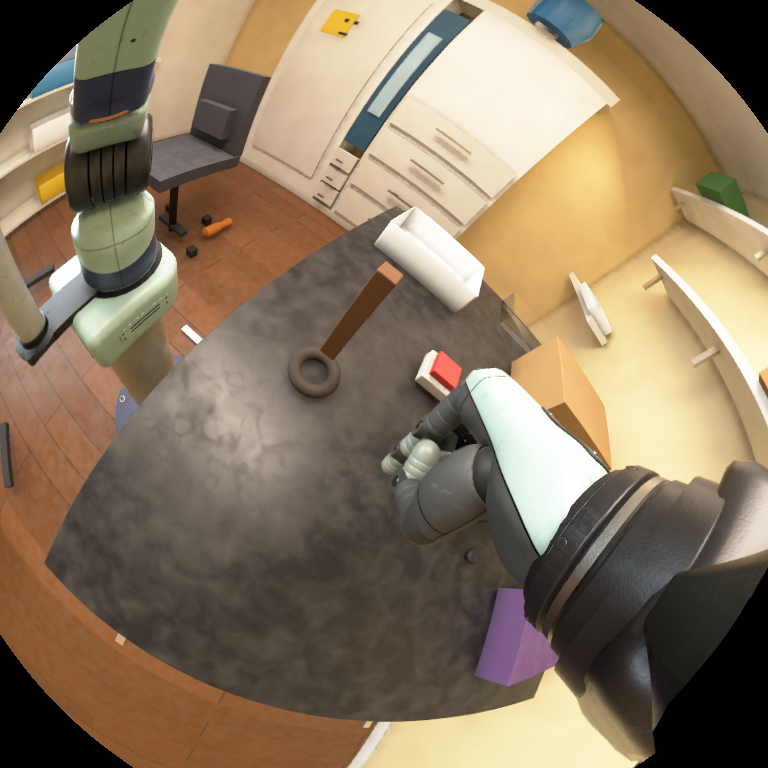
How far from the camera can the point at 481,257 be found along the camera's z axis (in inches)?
76.35

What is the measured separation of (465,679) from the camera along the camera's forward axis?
31.1 centimetres

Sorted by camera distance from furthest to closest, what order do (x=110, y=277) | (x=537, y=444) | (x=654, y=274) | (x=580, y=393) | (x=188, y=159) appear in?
(x=654, y=274), (x=188, y=159), (x=580, y=393), (x=110, y=277), (x=537, y=444)

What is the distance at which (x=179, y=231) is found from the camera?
1061mm

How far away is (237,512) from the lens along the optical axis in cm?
29.6

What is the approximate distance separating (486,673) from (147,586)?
2.018ft

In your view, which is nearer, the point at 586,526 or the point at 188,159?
the point at 586,526

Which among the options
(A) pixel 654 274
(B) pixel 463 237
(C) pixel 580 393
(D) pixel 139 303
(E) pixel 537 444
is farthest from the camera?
(B) pixel 463 237

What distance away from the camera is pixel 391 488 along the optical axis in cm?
15.0

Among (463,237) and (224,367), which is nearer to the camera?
(224,367)

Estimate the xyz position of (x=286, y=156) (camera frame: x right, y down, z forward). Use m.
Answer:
(-0.763, -1.779, 1.549)

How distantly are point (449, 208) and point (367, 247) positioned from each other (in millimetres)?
1258

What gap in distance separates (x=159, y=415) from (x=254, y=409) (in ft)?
0.466

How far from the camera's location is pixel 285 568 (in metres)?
0.294

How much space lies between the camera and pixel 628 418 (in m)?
0.906

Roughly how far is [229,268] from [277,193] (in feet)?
3.232

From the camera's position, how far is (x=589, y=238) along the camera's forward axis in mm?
1423

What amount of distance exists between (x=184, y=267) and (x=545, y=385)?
1.669 m

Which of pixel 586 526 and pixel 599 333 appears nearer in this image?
pixel 586 526

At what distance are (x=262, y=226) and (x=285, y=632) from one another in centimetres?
197.7

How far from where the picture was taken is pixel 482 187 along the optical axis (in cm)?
133.2

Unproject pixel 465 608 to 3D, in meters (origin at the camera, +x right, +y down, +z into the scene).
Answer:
(0.157, 0.432, 0.392)

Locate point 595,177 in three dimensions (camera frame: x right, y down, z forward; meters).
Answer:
(1.426, -1.393, 1.091)
